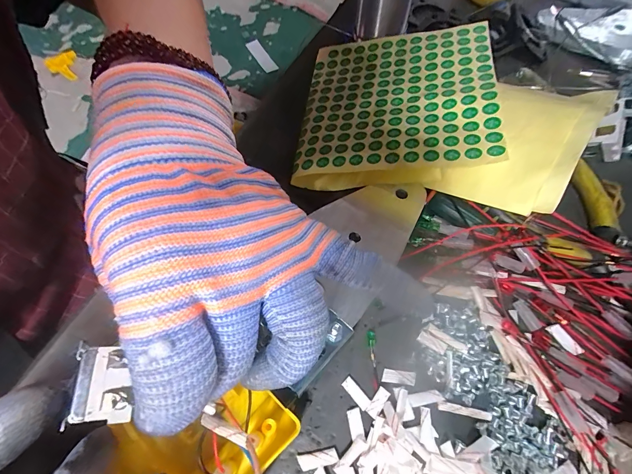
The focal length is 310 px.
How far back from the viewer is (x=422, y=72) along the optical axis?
25.0cm

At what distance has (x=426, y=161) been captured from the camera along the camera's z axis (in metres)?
0.201

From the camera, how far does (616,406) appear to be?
17.3cm

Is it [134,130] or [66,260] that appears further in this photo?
[66,260]

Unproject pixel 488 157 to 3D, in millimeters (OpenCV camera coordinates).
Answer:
(104, -48, 190)

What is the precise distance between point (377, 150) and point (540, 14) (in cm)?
27.2

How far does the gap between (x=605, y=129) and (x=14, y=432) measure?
34.9 centimetres

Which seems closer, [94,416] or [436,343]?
[94,416]

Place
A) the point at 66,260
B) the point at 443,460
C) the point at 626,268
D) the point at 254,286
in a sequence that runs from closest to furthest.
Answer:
the point at 254,286 → the point at 443,460 → the point at 626,268 → the point at 66,260

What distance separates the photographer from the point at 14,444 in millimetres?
108

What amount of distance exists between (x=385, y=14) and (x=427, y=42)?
0.056 m

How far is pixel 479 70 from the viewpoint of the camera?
0.761 feet

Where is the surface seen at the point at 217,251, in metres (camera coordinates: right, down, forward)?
(-0.031, 0.005, 0.100)

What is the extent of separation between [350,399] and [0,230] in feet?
0.733

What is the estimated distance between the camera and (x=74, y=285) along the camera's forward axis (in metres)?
0.248

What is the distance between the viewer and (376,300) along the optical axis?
196 millimetres

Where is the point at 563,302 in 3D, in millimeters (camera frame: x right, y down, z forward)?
(154, 41, 196)

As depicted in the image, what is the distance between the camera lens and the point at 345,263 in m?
0.131

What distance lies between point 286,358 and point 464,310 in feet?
0.423

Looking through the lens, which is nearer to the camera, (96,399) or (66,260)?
(96,399)

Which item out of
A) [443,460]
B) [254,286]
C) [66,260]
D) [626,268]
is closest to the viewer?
[254,286]

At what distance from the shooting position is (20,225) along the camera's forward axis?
0.196 m

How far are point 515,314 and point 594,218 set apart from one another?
95mm
